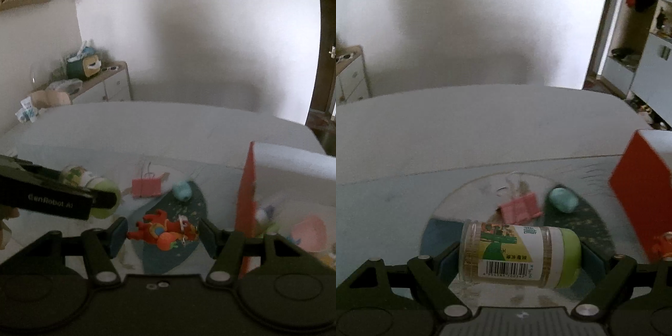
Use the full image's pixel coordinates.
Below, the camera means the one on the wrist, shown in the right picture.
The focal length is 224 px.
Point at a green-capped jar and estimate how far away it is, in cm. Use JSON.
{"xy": [518, 255], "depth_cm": 11.7}
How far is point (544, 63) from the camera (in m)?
1.068
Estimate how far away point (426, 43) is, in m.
0.816
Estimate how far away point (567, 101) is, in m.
0.502
